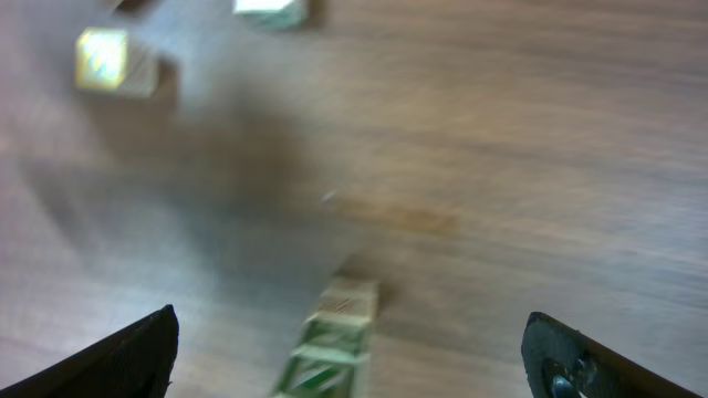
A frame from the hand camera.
Prompt: If we only count the gripper's forward direction, how far is the blurred tower from the fingertips? In m, please. Roughly is fine. Tell me briefly.
Response: That'd be 0.05 m.

Prompt: alignment move for the blurred tower? In m, please. Roughly is fine. Tell me briefly.
Response: Shift 0.01 m left and 0.06 m down.

